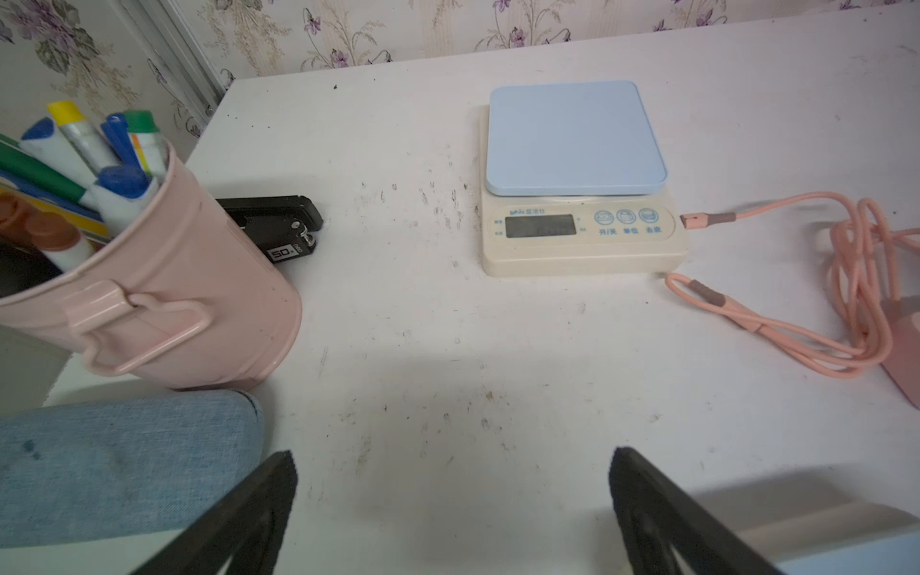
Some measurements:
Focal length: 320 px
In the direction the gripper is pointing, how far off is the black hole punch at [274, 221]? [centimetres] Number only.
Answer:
17.6
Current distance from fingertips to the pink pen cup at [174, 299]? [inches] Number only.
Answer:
5.3
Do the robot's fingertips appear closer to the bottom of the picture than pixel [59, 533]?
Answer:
No.
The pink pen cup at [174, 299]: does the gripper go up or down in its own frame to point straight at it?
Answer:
up
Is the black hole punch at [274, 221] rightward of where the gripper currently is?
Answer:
No.
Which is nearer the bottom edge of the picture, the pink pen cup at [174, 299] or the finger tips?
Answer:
The finger tips.
